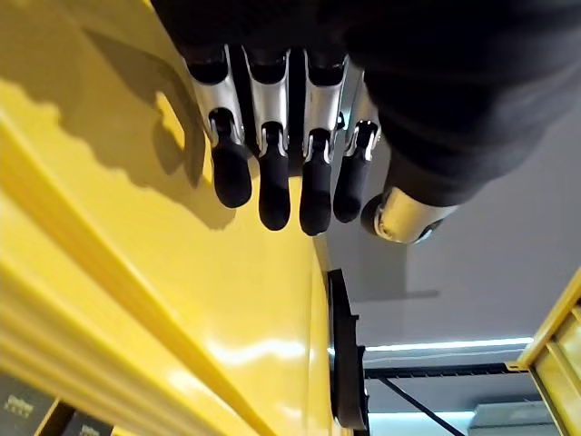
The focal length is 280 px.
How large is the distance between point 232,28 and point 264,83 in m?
0.03

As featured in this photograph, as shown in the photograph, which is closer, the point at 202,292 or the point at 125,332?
the point at 125,332

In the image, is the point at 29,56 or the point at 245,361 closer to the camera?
the point at 29,56

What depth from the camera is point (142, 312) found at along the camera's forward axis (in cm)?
7.4

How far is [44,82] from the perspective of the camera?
0.06 metres

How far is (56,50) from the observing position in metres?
0.07

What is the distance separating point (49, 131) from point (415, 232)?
102 millimetres

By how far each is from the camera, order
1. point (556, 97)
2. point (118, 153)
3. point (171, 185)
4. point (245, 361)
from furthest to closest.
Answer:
1. point (245, 361)
2. point (171, 185)
3. point (118, 153)
4. point (556, 97)

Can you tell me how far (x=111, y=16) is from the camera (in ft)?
0.27

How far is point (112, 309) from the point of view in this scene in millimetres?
66

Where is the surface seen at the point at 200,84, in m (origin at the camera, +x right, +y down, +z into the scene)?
(-0.032, -0.049, 0.094)

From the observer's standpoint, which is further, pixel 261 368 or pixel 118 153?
pixel 261 368

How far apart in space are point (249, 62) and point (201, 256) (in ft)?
0.23

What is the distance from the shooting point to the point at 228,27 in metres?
0.06

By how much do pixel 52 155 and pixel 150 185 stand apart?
30 millimetres

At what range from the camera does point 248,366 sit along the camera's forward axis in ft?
0.44

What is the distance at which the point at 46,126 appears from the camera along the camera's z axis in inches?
2.37

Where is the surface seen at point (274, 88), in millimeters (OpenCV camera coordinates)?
(-8, -49, 95)

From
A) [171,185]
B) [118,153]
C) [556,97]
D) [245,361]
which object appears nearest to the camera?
[556,97]

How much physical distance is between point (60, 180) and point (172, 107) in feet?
0.19

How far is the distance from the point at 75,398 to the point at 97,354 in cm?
1.9

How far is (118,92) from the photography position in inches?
3.21

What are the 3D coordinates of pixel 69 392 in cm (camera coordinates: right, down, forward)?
(-5.5, 3.9, 6.8)
